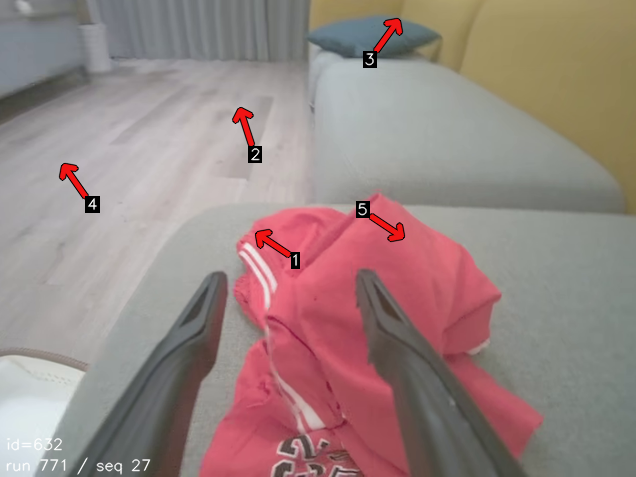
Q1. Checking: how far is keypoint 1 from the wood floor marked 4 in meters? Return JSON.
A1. {"estimate_m": 1.47}

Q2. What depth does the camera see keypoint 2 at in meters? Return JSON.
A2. {"estimate_m": 1.98}

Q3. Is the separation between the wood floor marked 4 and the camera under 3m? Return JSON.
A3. {"estimate": true}

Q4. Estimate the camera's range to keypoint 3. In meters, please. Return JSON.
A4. {"estimate_m": 1.64}

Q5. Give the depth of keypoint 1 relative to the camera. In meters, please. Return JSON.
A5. {"estimate_m": 0.30}

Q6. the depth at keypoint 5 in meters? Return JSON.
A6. {"estimate_m": 0.18}

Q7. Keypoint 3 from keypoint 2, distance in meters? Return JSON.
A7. {"estimate_m": 0.97}

